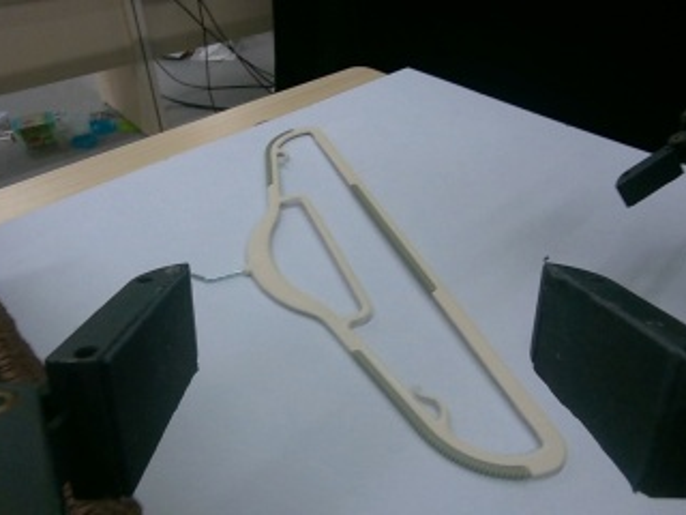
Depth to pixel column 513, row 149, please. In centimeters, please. Roughly 52.5 centimeters.
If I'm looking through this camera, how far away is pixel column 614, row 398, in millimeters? Roughly 78 millimeters.
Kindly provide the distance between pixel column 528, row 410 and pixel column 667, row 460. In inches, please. Roughly 9.1 inches.
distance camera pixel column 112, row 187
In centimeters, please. Roughly 44.1 centimeters.
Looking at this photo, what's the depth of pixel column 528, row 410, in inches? Roughly 11.2 inches.
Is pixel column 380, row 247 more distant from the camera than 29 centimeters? Yes.
